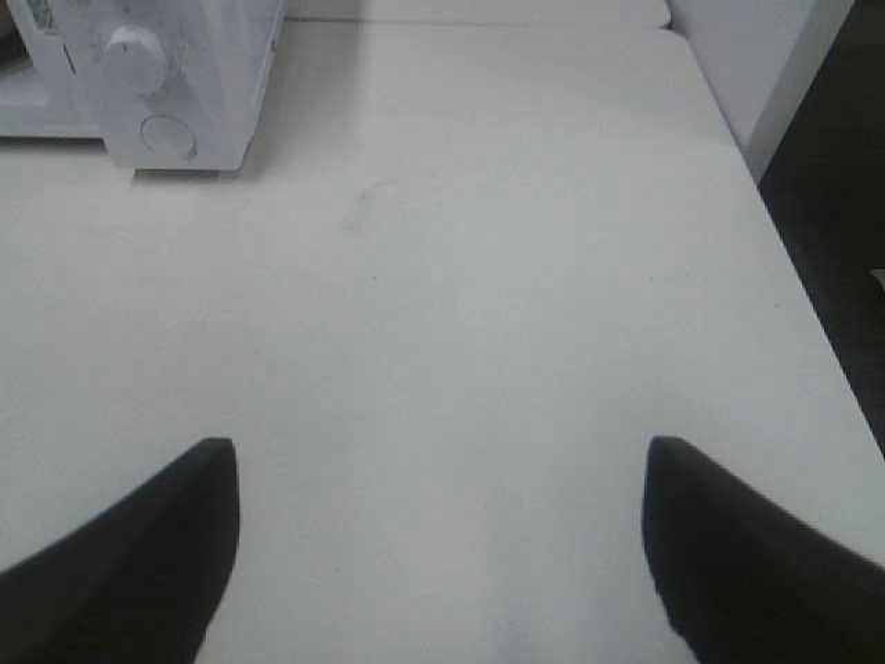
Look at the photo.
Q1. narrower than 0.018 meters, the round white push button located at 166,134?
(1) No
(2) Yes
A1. (1)

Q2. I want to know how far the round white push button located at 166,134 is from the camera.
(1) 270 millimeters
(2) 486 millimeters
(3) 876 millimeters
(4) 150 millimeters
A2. (2)

